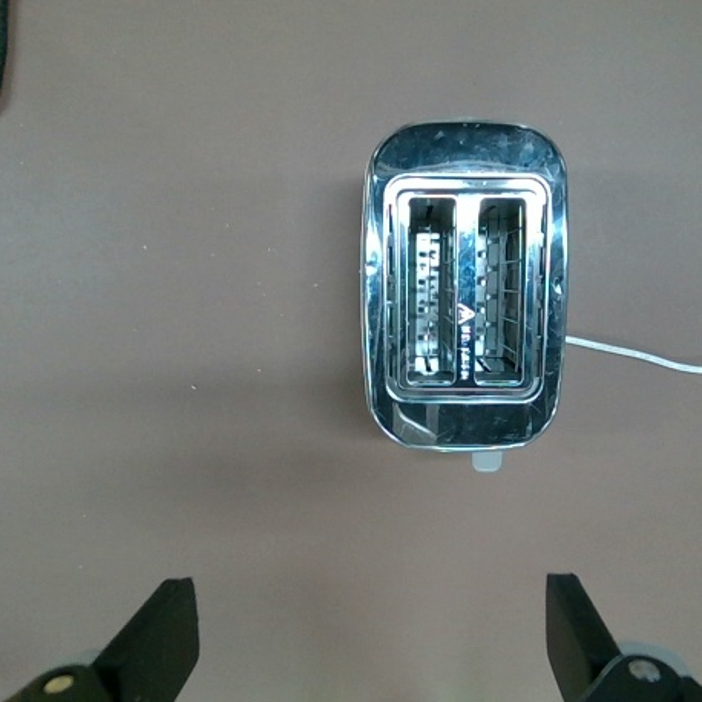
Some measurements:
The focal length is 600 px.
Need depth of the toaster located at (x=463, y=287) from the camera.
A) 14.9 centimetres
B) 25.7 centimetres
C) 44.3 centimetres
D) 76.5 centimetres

C

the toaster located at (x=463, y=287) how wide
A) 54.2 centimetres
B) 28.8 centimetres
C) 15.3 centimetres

C

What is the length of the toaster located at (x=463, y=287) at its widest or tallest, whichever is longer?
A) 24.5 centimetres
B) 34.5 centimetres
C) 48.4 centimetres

A

